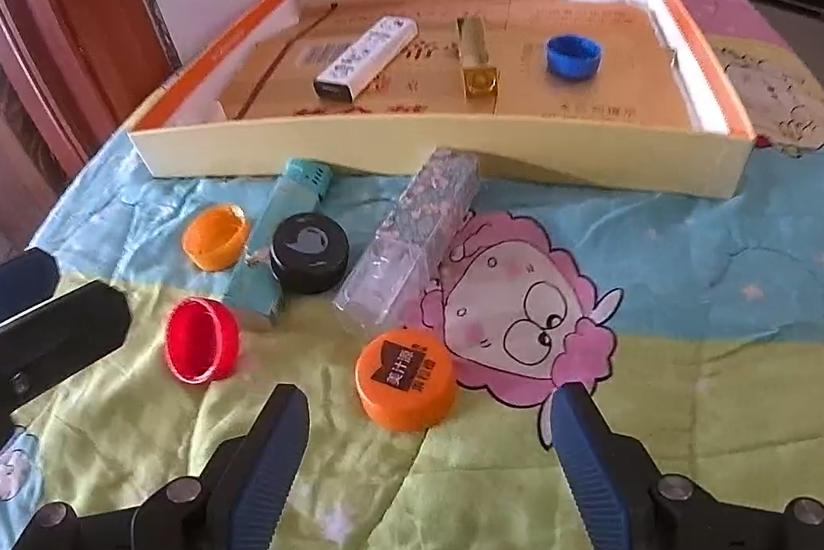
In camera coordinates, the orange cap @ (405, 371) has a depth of 14 cm.
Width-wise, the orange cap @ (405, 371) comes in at 3 cm.
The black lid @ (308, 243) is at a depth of 17 cm.
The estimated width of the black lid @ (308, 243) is 3 cm.
